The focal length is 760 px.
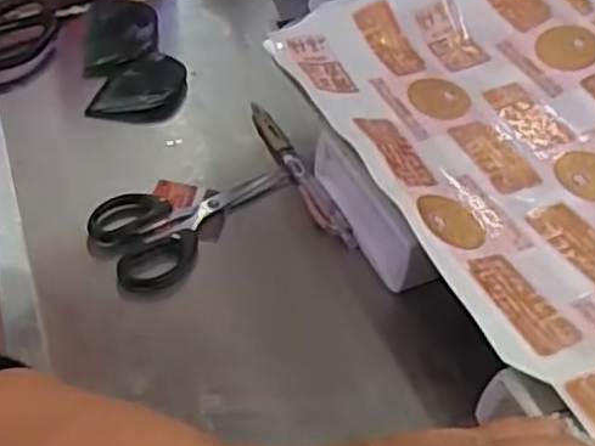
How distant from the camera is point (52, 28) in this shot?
58.5 centimetres

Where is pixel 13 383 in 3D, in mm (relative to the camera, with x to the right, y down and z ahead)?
(-105, 60, 275)

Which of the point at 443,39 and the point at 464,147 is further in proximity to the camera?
the point at 443,39

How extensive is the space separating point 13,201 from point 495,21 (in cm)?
34.7

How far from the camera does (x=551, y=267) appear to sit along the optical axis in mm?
404

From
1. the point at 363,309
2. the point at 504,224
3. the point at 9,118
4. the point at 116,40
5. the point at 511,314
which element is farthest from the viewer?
the point at 116,40

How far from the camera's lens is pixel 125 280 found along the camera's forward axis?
17.44 inches

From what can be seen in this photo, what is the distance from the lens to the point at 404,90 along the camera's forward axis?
499 mm

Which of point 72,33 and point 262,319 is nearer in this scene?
point 262,319

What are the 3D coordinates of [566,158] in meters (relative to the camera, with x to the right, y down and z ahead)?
(0.157, -0.038, 0.465)

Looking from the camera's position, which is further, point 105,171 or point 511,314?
point 105,171

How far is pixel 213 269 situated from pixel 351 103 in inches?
5.29

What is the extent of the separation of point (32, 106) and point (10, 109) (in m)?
0.02

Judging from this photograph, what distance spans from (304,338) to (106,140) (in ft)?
0.64

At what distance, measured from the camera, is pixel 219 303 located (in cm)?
47.9

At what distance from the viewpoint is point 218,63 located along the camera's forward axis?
590mm

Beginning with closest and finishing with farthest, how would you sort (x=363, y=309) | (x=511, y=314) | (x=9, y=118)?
(x=511, y=314)
(x=363, y=309)
(x=9, y=118)

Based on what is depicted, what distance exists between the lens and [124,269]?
1.462 feet

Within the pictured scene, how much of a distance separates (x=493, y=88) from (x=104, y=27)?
29.7cm

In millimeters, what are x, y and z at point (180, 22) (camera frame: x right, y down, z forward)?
(-95, -164, 616)

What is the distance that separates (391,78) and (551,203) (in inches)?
5.23

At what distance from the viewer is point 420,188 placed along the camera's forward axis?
433 mm

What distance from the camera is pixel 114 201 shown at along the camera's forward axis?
0.47m
